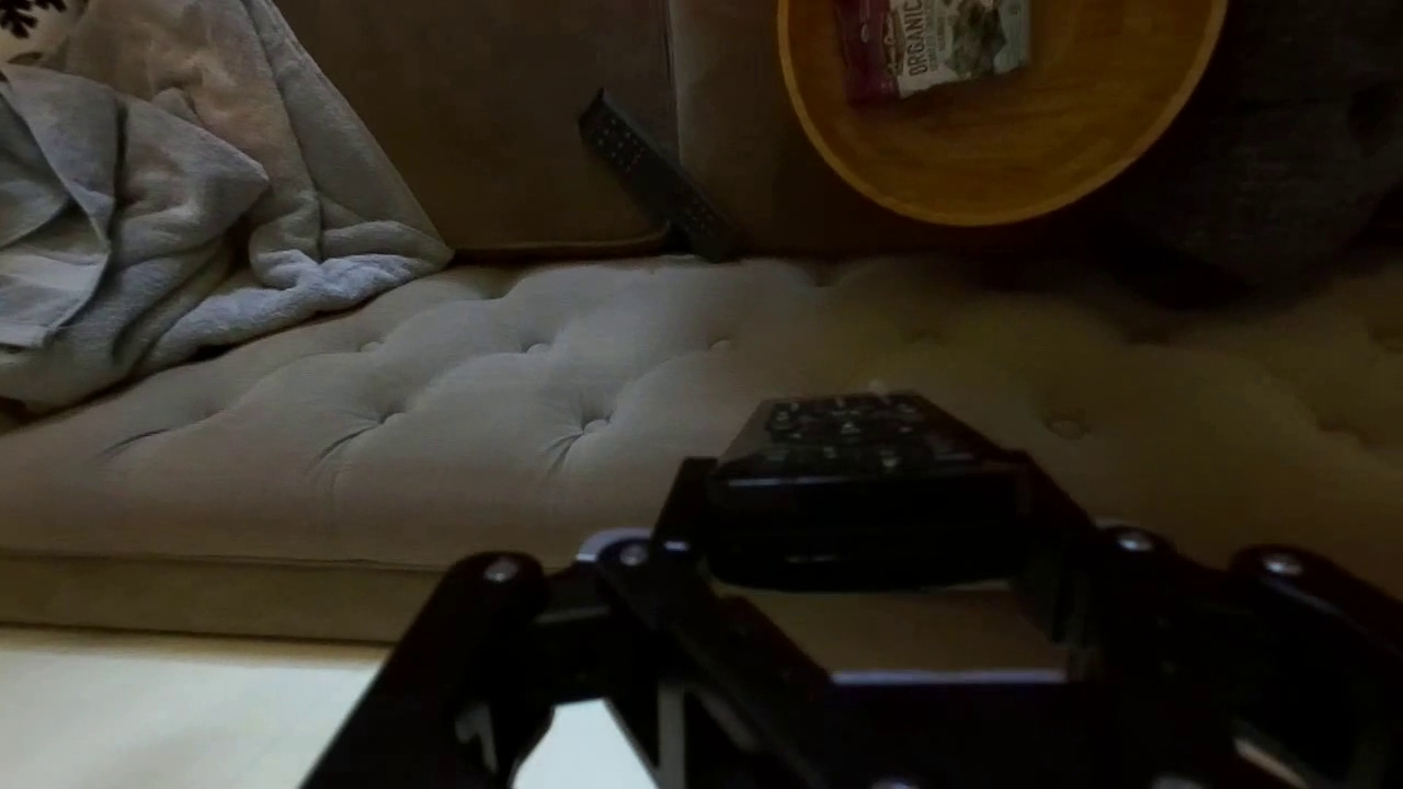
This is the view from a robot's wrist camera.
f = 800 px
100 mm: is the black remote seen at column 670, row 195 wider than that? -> No.
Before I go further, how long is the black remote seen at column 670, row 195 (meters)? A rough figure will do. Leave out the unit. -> 0.19
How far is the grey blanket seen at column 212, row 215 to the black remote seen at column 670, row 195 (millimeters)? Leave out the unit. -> 420
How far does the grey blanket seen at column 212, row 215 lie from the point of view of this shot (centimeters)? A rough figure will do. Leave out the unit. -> 74
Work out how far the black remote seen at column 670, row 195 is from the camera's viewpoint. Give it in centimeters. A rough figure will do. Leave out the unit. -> 75
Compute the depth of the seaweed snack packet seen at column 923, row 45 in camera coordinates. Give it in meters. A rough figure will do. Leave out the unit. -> 0.61
